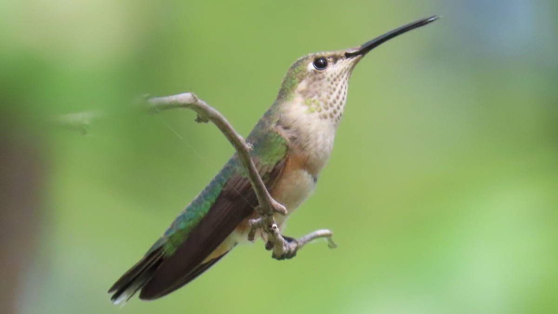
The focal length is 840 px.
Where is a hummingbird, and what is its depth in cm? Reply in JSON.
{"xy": [275, 163], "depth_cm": 17.6}
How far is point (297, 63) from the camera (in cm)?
19.6
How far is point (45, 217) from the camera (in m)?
0.108
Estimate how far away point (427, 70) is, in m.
0.249
